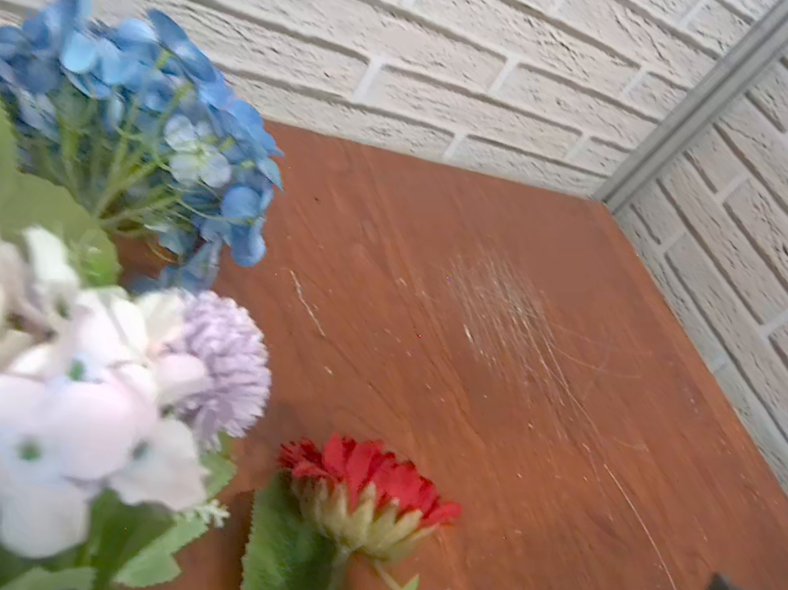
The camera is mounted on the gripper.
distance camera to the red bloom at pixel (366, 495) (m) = 0.289
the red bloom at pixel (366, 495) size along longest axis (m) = 0.073
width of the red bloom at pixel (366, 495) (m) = 0.045
